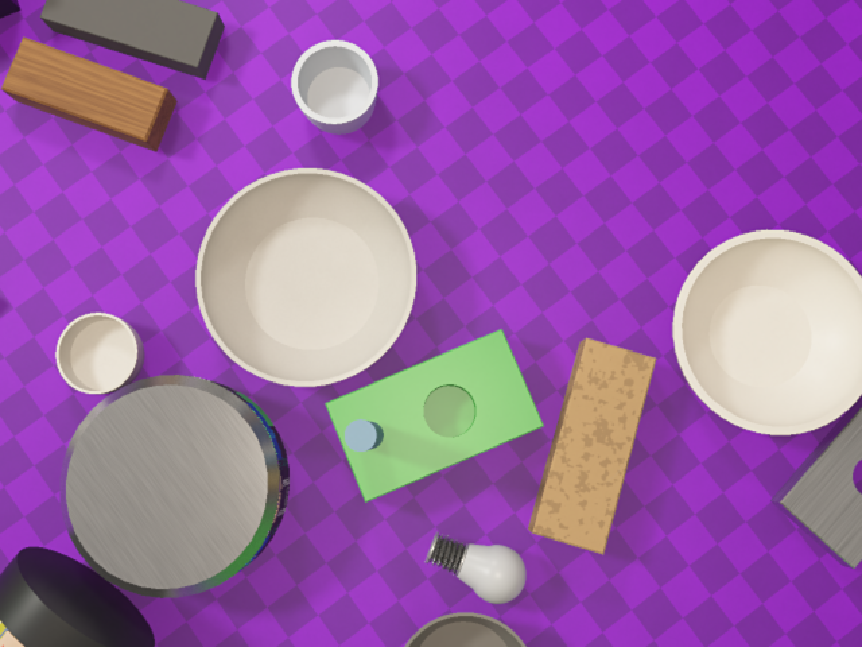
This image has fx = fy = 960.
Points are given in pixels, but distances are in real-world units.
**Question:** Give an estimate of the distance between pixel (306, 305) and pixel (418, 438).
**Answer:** 7.5 cm

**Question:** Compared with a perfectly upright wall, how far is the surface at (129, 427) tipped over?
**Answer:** 90 degrees

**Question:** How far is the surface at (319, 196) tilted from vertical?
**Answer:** 45 degrees

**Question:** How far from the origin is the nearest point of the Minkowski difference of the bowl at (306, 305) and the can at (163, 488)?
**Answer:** 1.0 cm

